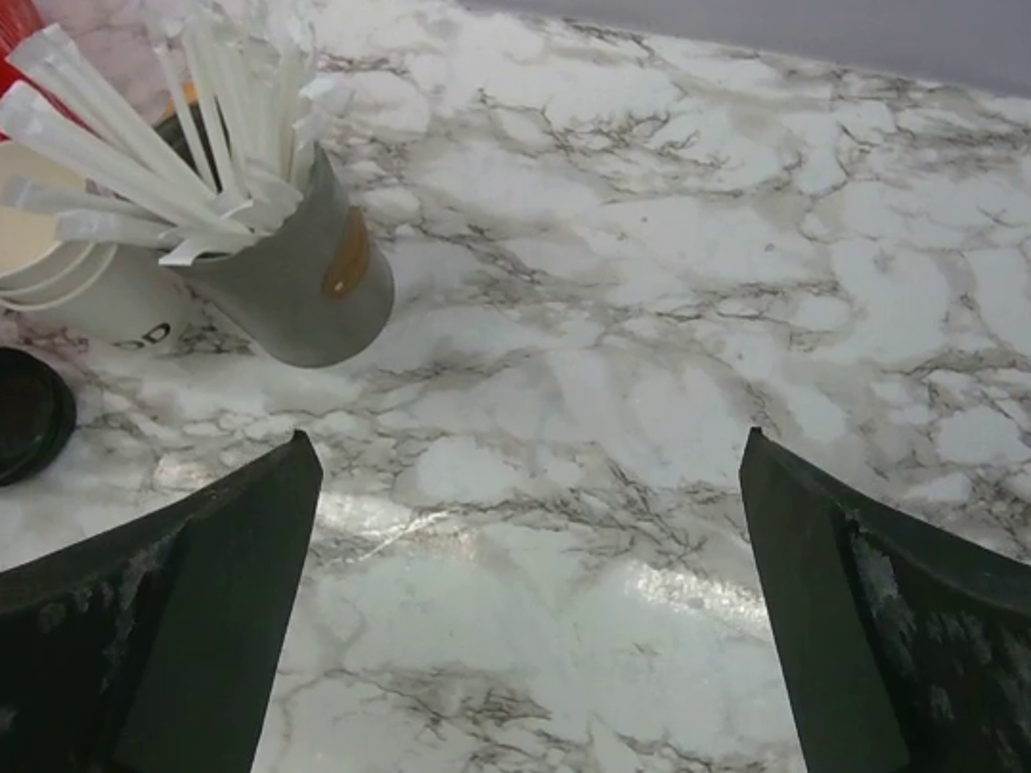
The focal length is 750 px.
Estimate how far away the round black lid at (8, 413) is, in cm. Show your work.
Actual size ≈ 9.2 cm
Edges: (8, 347), (8, 485)
Apparent size = 485 - 347 = 138 px
Depth = focal length × actual size / apparent size = 750 × 9.2 / 138 = 50.0 cm
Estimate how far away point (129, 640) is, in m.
0.085
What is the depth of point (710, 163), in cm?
55.4
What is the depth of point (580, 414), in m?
0.495
